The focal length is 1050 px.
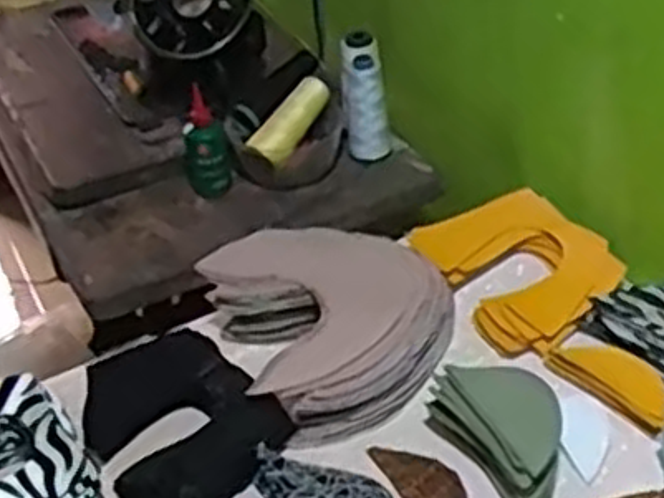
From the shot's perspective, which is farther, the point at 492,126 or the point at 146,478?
the point at 492,126

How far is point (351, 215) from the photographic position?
1073 millimetres

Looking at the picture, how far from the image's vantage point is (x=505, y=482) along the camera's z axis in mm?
723

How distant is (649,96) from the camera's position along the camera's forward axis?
2.686 feet

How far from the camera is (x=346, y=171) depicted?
1099 mm

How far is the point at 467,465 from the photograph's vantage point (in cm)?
81.5

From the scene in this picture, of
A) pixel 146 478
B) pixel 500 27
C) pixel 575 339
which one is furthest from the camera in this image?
pixel 500 27

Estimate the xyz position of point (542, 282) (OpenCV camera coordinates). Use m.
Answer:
(0.180, 0.028, 0.892)

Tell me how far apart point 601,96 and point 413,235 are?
0.682 ft

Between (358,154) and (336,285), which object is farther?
(358,154)

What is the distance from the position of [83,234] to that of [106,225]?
0.03 m

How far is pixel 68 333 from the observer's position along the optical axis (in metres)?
1.81

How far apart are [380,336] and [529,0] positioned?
329mm

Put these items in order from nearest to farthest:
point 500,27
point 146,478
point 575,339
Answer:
1. point 146,478
2. point 575,339
3. point 500,27

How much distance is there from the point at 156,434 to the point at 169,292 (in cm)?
21.5

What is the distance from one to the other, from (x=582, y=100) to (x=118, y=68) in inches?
23.49

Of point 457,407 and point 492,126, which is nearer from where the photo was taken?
point 457,407

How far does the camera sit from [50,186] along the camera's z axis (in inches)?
44.09

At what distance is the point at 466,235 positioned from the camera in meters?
0.94

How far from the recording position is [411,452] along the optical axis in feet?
2.61

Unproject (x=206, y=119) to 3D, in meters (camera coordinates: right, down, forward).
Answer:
(-0.126, -0.129, 1.048)

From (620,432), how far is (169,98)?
0.64m

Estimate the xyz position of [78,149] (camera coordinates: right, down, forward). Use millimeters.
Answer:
(-293, -115, 1218)
